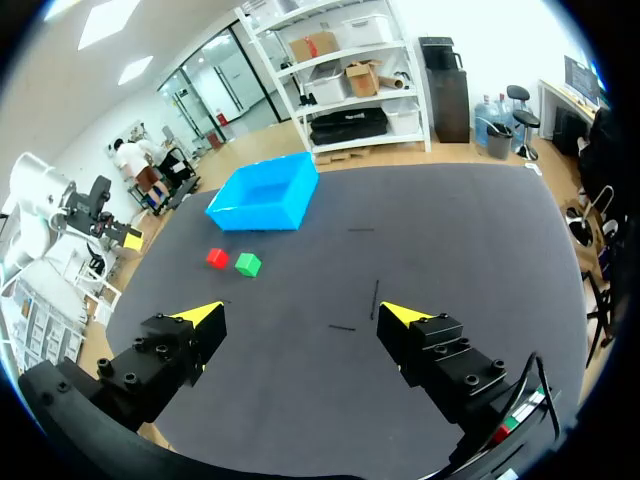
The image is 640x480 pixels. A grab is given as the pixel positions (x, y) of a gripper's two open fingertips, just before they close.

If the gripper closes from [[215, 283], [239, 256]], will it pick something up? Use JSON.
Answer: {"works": false, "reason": "misses"}

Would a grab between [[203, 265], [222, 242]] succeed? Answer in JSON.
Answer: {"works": false, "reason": "misses"}

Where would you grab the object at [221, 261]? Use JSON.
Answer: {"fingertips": [[209, 272], [229, 248]]}

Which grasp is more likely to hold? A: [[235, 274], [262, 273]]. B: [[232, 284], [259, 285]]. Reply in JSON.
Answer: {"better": "A", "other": "misses"}

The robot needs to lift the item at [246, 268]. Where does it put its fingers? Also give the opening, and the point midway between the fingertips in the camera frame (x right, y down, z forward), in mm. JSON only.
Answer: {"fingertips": [[240, 276], [262, 258]], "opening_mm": 54, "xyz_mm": [-105, 63, 373]}

